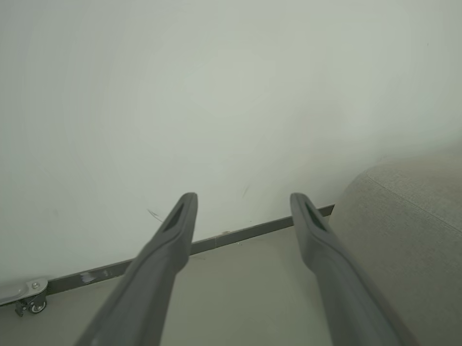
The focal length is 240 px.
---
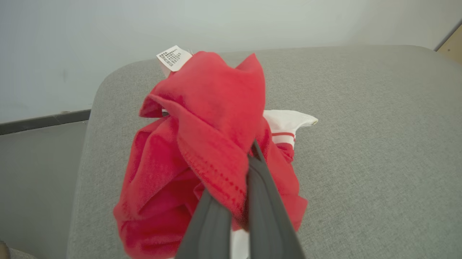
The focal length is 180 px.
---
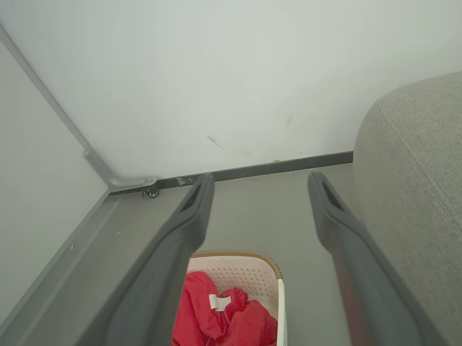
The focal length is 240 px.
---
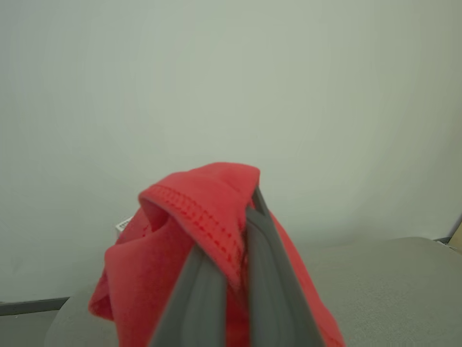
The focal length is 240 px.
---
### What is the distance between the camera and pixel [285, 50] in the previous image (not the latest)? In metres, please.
Approximately 0.626 metres.

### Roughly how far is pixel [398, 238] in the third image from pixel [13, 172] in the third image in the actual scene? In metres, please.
Estimated: 0.937 metres.

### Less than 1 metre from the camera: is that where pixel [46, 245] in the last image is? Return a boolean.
true

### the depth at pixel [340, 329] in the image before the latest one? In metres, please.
Roughly 0.419 metres.

